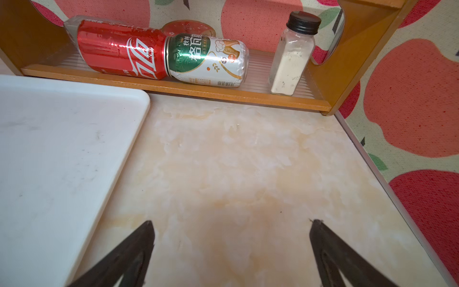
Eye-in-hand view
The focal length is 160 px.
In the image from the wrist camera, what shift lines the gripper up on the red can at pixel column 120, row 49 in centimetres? left: 15.6, up: 9.2
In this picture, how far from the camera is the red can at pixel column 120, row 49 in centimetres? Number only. 22.3
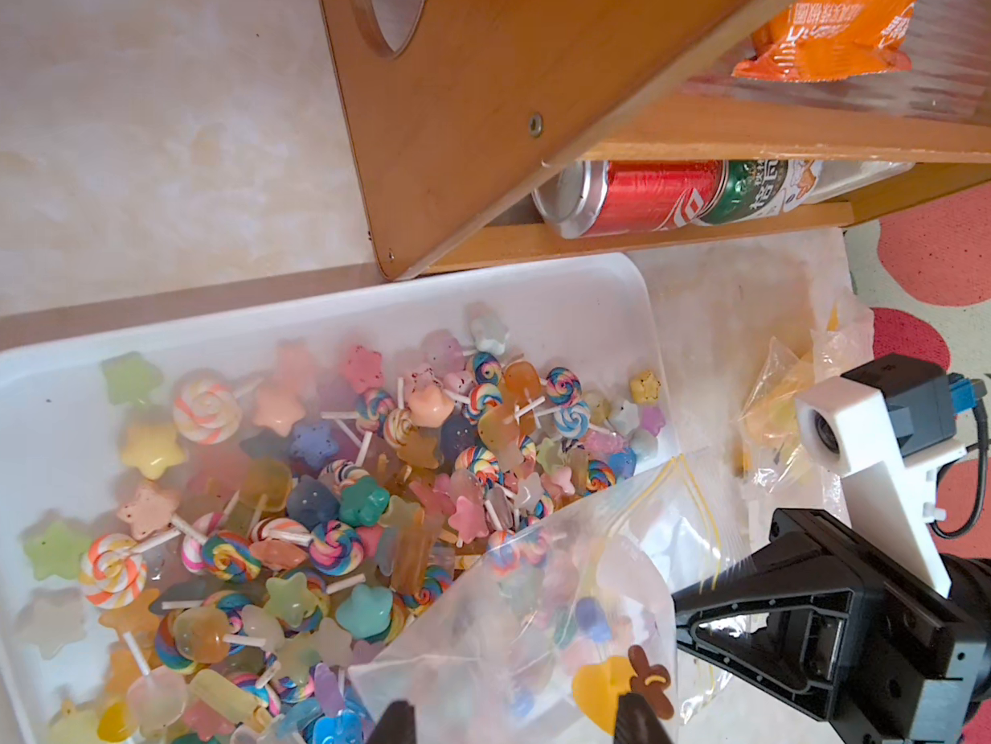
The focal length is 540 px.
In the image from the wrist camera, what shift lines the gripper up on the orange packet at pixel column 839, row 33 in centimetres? right: 14.3, up: 12.1
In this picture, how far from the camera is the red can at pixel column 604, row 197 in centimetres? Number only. 28.8
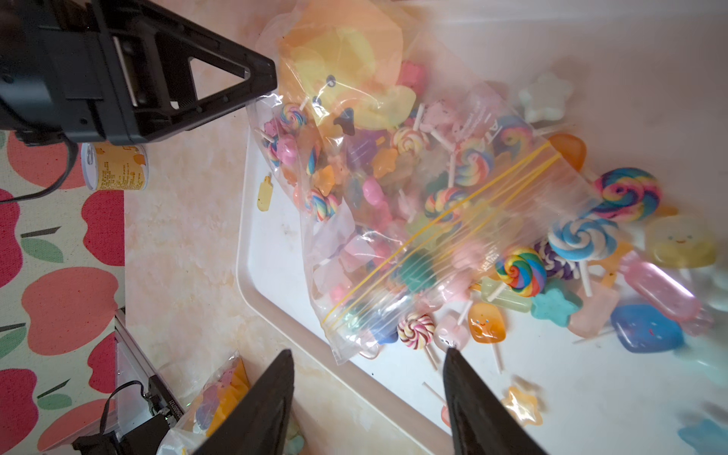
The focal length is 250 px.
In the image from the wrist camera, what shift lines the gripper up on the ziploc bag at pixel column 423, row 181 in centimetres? right: 3.5, up: 3.7
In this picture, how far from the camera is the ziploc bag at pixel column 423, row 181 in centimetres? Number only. 15.9
